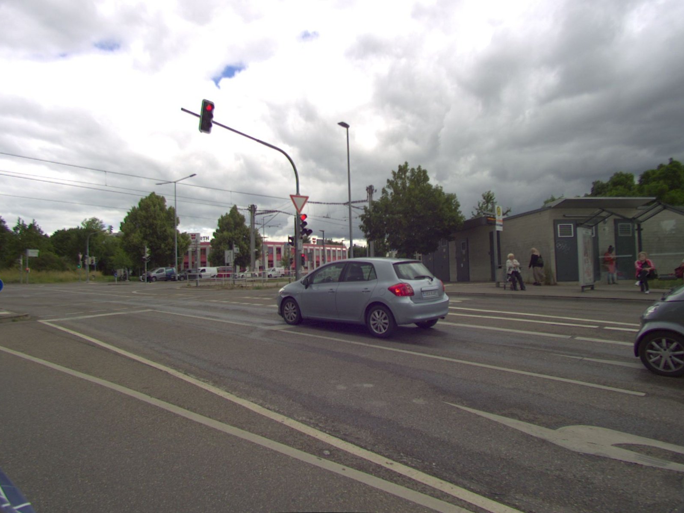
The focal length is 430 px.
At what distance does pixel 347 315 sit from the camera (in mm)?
8671

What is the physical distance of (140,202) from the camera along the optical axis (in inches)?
2465

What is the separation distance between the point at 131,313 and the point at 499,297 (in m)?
11.8

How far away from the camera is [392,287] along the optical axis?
8.06 meters

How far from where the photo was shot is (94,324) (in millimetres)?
10304

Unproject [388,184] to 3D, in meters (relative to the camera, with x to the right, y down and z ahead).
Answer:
(2.82, -4.24, 26.16)

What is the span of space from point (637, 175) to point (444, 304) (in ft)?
128

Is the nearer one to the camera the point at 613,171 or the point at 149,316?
the point at 149,316

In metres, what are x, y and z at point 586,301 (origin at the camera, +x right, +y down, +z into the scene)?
(7.31, 1.31, 13.05)

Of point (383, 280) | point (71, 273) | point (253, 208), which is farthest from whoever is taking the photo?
point (71, 273)

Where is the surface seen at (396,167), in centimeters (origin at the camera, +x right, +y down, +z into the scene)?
(340, -539, 2681)

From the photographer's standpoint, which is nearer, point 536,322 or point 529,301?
point 536,322

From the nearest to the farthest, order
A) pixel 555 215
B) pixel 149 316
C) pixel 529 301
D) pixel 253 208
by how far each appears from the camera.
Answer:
pixel 149 316
pixel 529 301
pixel 555 215
pixel 253 208

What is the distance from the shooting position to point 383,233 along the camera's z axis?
28816mm

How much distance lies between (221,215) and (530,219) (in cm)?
6290

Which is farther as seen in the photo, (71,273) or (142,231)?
(71,273)

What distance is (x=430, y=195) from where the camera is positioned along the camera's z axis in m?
24.6

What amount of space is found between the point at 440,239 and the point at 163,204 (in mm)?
48914

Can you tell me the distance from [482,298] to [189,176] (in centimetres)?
3964

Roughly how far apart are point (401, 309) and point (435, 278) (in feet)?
3.69

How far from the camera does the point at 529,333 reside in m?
8.20

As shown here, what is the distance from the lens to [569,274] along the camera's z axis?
19.5 m

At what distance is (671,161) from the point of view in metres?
36.9
